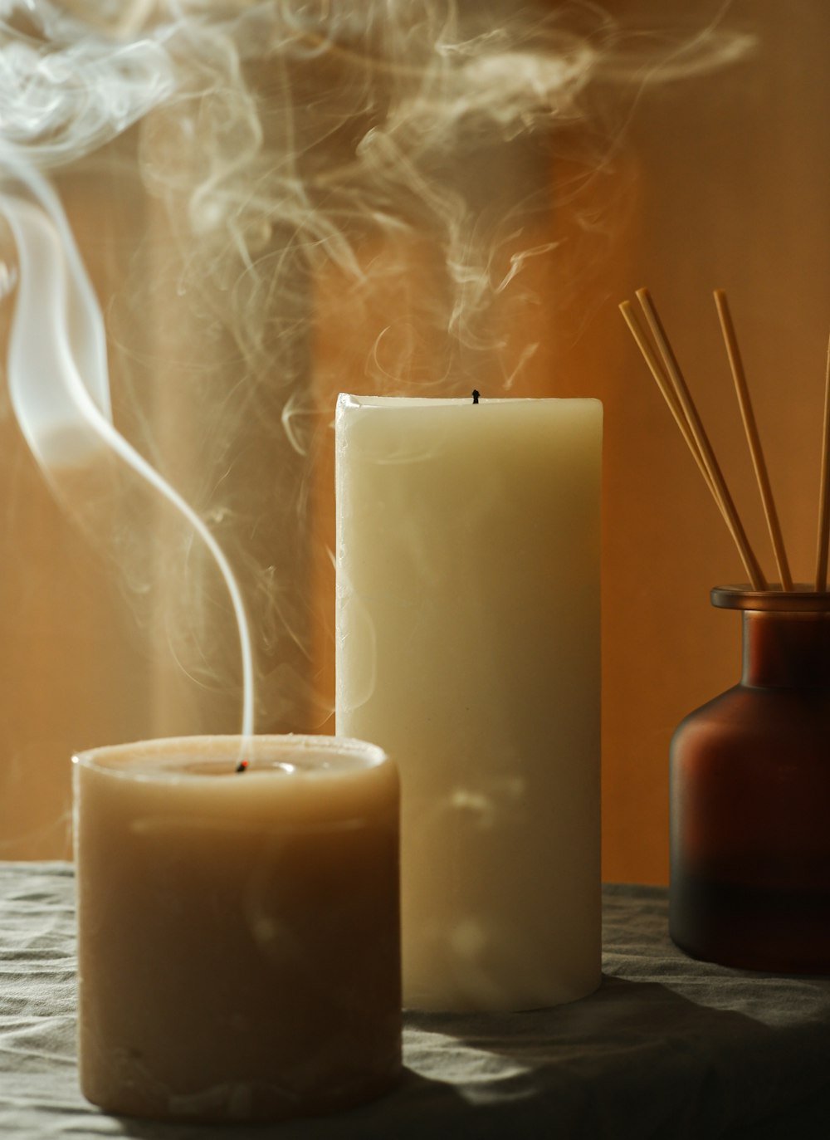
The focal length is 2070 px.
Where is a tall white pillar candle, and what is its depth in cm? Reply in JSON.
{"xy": [481, 683], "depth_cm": 54.0}
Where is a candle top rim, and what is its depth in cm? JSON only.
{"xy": [229, 755], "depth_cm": 50.8}
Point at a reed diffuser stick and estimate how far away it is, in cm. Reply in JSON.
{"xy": [754, 437], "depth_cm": 59.3}
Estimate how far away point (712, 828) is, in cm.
58.1
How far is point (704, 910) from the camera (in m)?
0.587
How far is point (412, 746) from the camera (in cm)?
54.5
